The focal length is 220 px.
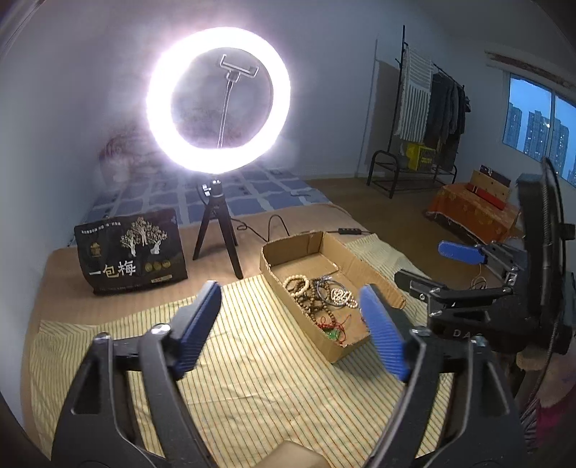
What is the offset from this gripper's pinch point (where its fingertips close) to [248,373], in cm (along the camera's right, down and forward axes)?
(-5.8, 17.7, 13.8)

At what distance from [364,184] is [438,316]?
2128mm

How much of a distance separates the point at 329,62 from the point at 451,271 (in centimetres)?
183.5

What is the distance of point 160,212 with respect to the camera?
370 mm

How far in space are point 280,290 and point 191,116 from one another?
0.322 m

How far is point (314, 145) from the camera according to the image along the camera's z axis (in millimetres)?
1885

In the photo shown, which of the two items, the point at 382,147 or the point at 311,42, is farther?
the point at 382,147

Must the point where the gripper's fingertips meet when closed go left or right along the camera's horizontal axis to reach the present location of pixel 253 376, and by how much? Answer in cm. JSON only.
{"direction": "left", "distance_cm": 5.1}

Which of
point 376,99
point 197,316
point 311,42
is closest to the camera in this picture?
point 197,316

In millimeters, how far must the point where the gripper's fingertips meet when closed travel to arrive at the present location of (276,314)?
270

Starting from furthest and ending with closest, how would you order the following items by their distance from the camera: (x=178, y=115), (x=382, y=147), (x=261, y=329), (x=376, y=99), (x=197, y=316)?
(x=382, y=147), (x=376, y=99), (x=261, y=329), (x=178, y=115), (x=197, y=316)

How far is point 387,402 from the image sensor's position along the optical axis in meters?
0.227

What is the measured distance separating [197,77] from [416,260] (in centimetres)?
126.2

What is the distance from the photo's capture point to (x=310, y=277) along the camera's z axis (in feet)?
1.474

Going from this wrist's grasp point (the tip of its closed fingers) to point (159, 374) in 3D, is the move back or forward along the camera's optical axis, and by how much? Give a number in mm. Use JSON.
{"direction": "back", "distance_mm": 83}

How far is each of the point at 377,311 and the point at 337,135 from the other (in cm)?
208.1

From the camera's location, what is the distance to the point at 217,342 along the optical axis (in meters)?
0.307

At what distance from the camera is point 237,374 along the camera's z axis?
0.264m

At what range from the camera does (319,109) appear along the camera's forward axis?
1717mm

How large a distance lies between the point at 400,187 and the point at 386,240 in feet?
3.622

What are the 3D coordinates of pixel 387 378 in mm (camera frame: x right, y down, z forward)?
(156, 237, 264)

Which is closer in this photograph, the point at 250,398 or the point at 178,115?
the point at 250,398

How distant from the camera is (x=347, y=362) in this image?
29.5cm

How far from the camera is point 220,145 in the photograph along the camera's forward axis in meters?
0.354

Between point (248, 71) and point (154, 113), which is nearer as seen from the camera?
point (154, 113)

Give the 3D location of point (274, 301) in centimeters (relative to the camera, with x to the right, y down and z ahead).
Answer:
(-2.5, 13.8, 39.7)

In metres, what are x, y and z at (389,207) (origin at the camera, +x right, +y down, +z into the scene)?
(0.826, -0.166, 1.680)
